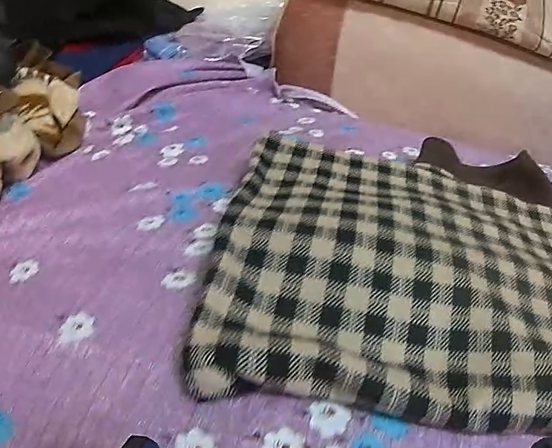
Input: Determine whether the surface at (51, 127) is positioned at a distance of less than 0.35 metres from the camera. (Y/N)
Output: N.
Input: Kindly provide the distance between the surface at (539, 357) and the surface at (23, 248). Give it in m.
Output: 0.385
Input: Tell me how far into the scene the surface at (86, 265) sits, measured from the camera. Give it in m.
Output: 0.322
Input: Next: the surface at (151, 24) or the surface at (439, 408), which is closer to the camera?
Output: surface at (439, 408)
